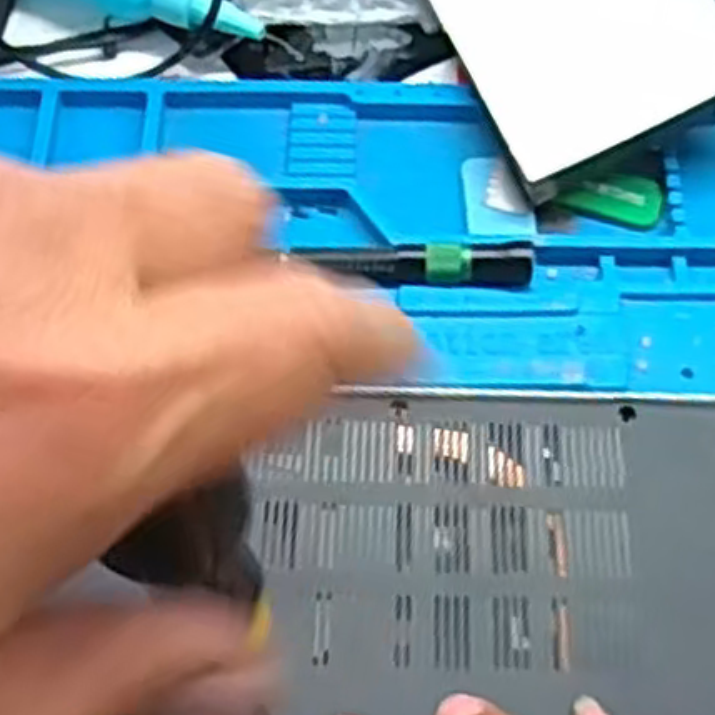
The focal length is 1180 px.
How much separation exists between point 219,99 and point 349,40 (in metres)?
0.063

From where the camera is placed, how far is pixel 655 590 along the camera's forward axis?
353 mm

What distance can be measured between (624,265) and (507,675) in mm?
168

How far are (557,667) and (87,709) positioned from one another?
0.207 m

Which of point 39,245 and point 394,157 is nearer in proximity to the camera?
point 39,245

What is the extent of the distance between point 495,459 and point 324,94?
0.176 metres

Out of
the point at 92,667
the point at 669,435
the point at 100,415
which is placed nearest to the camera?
the point at 100,415

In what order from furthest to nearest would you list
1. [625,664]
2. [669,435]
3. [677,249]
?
[677,249] > [669,435] > [625,664]

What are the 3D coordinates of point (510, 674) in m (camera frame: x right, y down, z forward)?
(0.045, 0.093, 0.342)

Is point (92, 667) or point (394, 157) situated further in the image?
point (394, 157)

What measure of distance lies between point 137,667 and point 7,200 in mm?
71

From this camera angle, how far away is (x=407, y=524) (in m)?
0.368

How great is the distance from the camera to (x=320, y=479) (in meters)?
0.375

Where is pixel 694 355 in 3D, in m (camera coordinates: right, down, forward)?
(0.121, -0.001, 0.416)

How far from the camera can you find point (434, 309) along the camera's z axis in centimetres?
42.0

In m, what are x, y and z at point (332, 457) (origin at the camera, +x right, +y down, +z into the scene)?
(-0.008, 0.032, 0.378)

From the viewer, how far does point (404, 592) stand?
14.05 inches

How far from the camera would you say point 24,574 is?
0.130 meters

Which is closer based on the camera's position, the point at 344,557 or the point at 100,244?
the point at 100,244

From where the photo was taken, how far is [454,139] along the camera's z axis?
0.458 m

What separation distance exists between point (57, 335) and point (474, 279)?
0.972ft

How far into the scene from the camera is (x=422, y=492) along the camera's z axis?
37.4cm

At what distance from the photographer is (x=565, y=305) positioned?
420 millimetres
